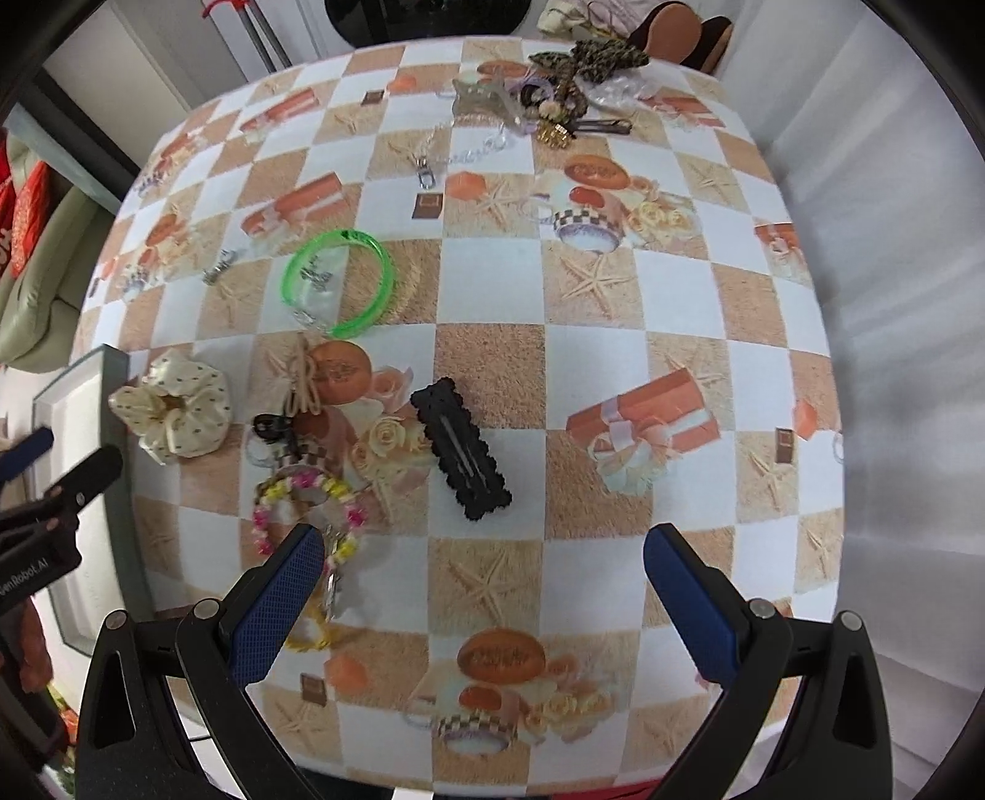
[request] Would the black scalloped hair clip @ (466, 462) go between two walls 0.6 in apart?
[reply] No.
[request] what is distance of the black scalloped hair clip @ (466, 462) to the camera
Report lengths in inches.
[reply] I'd say 8.1 in.
